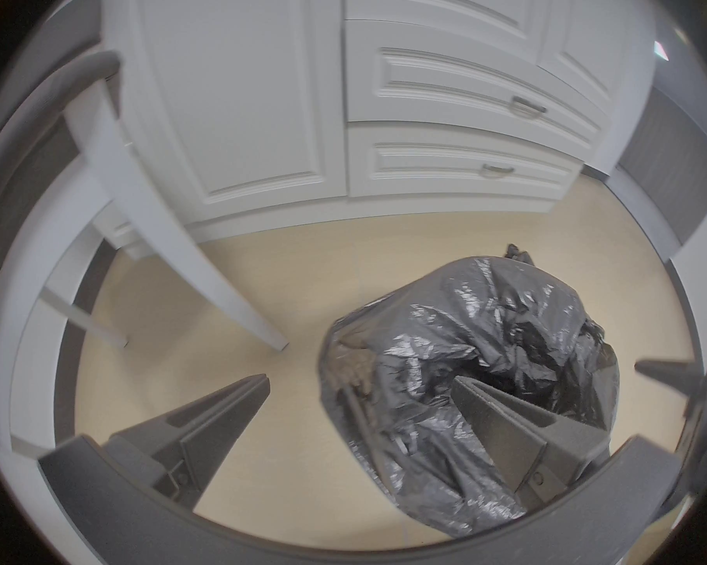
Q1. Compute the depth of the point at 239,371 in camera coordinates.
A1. 0.34 metres

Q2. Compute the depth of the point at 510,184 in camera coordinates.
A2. 0.46 metres

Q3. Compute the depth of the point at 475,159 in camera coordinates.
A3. 0.40 metres

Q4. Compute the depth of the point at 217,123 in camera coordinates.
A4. 0.27 metres

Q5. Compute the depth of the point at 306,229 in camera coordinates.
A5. 0.53 metres

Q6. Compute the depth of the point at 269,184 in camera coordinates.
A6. 0.41 metres

